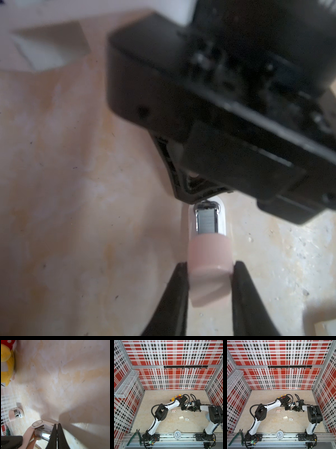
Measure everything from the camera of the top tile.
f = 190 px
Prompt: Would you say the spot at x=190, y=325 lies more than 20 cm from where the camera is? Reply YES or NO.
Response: NO

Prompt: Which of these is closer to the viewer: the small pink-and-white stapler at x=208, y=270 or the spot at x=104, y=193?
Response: small pink-and-white stapler at x=208, y=270

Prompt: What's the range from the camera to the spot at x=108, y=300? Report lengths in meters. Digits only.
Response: 0.157

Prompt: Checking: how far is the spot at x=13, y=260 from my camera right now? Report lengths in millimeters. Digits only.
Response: 173

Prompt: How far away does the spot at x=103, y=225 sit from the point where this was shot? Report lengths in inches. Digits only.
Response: 6.3

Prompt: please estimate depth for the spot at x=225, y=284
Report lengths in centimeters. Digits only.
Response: 8.7

